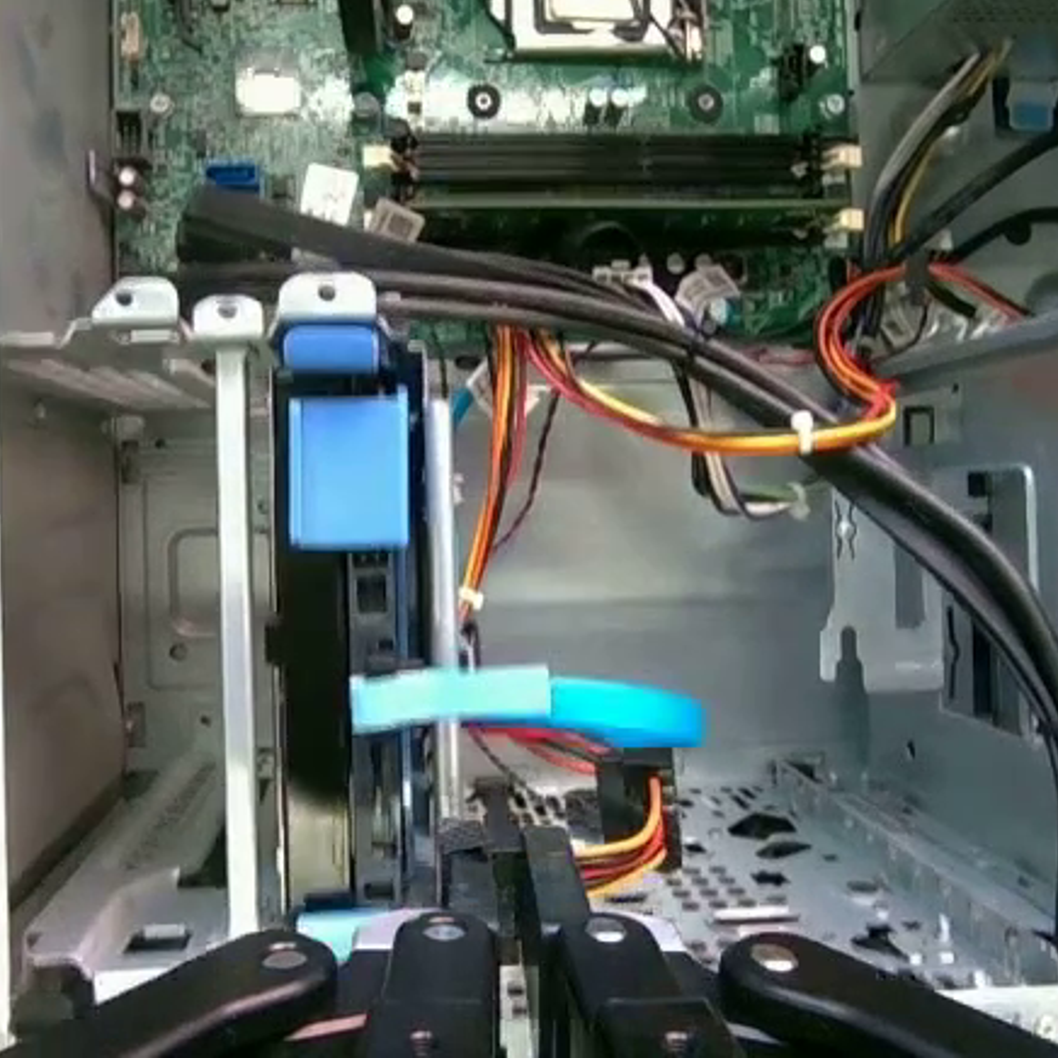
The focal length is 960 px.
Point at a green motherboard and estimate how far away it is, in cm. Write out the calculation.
Position in the image: (241, 81)
Opposite edges: (117, 115), (848, 115)
Size in the image = 848 - 117 = 731 px
Physical size ≈ 24.1 cm
Depth = focal length × physical size / size in the image = 960 × 24.1 / 731 = 31.6 cm
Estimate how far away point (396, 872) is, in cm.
17.7
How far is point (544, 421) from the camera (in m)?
0.33
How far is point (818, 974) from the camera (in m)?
0.10
